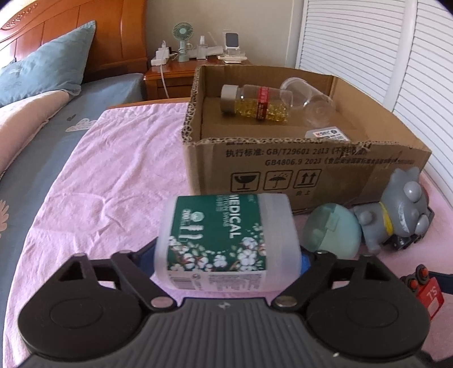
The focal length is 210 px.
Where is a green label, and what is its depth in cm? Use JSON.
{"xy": [226, 241], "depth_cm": 11.0}
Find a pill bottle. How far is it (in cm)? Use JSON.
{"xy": [255, 103], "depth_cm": 24.9}
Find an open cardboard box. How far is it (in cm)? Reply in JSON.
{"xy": [306, 164], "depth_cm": 13.9}
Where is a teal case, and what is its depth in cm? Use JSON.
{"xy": [331, 229], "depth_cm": 14.5}
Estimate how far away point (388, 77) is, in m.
0.444
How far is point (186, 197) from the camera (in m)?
0.134
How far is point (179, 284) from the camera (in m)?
0.105
